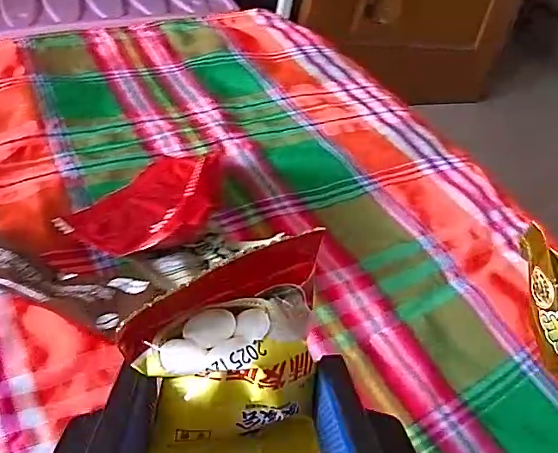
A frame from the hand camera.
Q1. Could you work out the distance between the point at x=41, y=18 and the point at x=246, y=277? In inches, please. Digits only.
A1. 38

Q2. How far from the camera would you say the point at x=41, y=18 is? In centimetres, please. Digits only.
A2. 88

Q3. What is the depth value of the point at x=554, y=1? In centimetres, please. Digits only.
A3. 286

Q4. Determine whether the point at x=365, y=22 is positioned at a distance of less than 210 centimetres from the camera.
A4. Yes.

